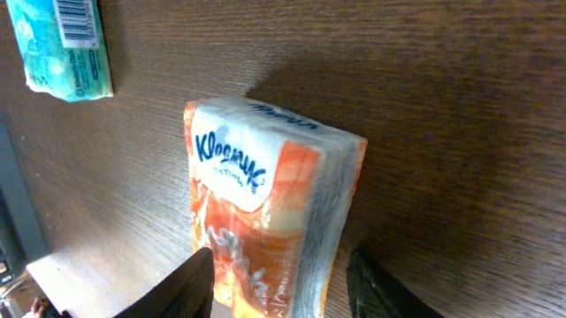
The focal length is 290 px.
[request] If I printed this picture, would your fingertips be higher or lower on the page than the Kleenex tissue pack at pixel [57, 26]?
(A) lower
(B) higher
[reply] A
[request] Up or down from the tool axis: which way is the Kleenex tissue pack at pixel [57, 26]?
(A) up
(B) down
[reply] A
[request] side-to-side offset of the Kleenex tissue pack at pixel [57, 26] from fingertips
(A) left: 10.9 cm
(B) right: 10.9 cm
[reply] A
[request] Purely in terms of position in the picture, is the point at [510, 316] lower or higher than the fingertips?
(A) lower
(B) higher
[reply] A
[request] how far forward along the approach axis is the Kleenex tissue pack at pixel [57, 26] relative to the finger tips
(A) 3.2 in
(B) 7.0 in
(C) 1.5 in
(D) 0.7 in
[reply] A
